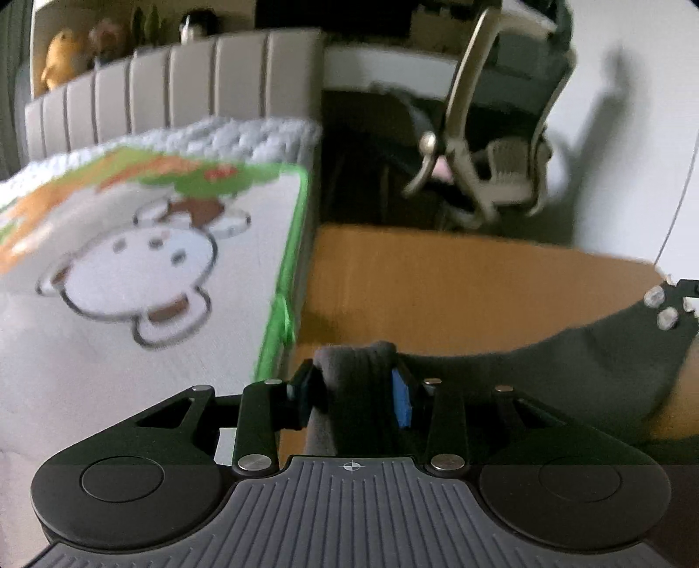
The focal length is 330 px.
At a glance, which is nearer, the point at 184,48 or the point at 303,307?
the point at 303,307

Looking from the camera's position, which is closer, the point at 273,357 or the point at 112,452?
the point at 112,452

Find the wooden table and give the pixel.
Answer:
(437, 271)

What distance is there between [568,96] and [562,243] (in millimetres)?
593

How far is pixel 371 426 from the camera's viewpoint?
0.426ft

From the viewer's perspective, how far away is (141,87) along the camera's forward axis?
0.85 meters

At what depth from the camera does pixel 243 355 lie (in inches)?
7.86

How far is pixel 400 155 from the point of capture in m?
0.84

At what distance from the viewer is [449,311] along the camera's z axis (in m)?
0.25

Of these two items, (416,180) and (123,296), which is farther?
(416,180)

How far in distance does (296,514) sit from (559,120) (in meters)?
1.43

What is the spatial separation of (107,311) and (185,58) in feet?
3.63

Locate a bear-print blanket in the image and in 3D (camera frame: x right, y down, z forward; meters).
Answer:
[131,271], at (-0.204, -0.016, 0.255)

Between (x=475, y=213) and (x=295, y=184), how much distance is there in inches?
20.71

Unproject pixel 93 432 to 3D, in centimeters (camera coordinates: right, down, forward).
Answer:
(-15.3, 8.5, 13.5)

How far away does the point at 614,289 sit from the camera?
29.3 centimetres

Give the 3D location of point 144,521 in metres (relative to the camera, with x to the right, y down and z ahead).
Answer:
(-0.036, 0.040, 0.037)

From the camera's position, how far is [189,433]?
6.6 centimetres

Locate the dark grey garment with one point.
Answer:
(568, 363)

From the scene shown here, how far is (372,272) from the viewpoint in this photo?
28.8 cm
